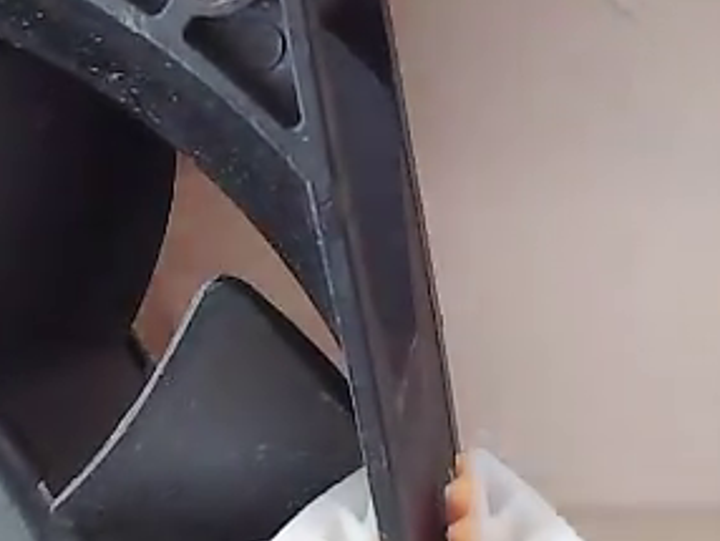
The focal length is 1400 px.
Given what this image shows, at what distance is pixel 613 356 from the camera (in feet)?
0.907

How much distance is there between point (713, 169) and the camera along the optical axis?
10.55 inches

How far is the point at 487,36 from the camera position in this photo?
28.2 cm

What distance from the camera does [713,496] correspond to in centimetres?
27.0

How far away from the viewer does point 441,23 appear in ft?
0.935

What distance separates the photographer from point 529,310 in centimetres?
28.2

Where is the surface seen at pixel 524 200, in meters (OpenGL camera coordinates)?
(0.033, 0.014, -0.281)

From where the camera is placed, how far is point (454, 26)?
28.4 centimetres

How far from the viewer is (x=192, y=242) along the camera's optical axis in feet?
0.983

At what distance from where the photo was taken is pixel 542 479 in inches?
11.10
